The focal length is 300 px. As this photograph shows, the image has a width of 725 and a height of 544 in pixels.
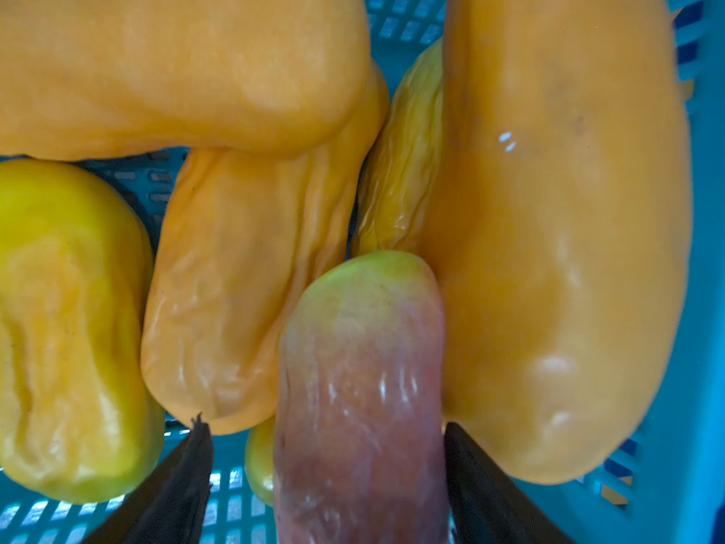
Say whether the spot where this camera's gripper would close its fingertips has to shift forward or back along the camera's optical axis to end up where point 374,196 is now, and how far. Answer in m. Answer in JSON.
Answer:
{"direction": "forward", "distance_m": 0.030}

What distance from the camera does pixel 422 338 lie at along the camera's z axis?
7.5cm

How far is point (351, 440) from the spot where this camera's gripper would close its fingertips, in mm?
31

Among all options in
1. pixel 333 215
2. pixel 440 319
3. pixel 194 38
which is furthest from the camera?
pixel 333 215

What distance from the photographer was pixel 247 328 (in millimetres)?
96

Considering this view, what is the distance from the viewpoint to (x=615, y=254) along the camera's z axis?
78 millimetres

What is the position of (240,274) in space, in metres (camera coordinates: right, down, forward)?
(-0.039, 0.001, 0.093)

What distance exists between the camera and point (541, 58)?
6.9cm

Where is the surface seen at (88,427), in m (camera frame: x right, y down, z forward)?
(-0.094, 0.050, 0.095)

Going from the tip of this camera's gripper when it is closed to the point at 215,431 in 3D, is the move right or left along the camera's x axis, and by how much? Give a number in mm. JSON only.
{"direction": "left", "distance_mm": 42}

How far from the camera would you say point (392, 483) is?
7.0 cm

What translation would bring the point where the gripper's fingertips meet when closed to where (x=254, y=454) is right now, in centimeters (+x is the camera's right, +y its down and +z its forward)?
(-3.4, 2.1, 2.7)

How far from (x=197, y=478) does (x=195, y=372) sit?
0.028 meters

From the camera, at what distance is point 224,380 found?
97 millimetres

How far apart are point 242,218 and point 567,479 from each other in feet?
0.404

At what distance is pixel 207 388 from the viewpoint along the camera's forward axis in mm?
96

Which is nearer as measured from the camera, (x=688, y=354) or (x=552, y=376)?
(x=552, y=376)

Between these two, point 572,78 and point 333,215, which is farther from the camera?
point 333,215

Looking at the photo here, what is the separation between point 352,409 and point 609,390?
0.212 feet

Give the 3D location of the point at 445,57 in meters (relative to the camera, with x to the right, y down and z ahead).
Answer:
(0.022, -0.055, 0.087)

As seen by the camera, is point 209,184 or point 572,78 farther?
point 209,184

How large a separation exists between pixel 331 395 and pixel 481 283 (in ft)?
0.157

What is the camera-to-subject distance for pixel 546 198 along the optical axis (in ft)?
0.246

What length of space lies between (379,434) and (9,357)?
11.7 centimetres

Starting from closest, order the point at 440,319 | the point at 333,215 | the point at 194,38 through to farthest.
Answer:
the point at 194,38, the point at 440,319, the point at 333,215

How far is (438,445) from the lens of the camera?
77mm

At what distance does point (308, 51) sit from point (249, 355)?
0.082 meters
